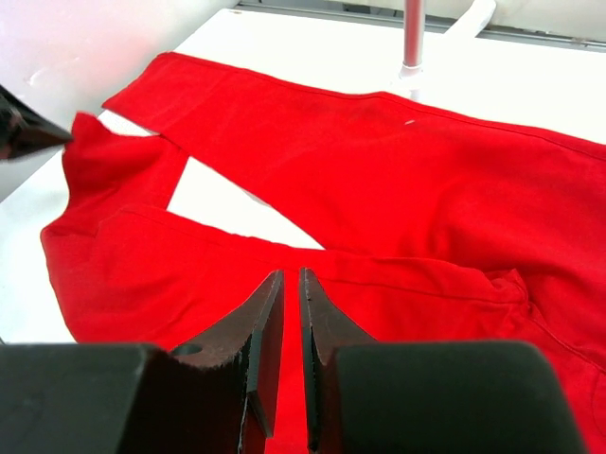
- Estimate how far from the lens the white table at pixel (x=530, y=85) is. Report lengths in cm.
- 45.7 centimetres.
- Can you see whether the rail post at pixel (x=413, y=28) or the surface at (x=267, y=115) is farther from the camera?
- The surface at (x=267, y=115), I'd say.
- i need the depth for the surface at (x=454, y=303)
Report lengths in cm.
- Estimated at 30.8 centimetres.
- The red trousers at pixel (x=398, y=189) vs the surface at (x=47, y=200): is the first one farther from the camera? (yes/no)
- No
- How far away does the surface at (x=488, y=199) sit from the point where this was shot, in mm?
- Roughly 367 millimetres from the viewpoint.
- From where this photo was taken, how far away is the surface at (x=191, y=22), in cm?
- The camera is 80.0 centimetres from the surface at (x=191, y=22).
